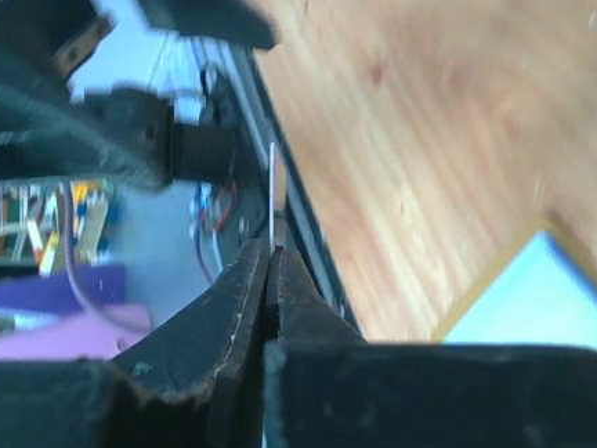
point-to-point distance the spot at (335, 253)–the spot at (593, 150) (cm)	21.1
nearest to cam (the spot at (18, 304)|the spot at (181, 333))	spot at (181, 333)
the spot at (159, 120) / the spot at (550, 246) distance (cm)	35.8
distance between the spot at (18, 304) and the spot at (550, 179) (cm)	72.0
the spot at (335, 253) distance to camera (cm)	44.4
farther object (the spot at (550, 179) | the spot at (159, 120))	spot at (159, 120)
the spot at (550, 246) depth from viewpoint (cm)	27.8
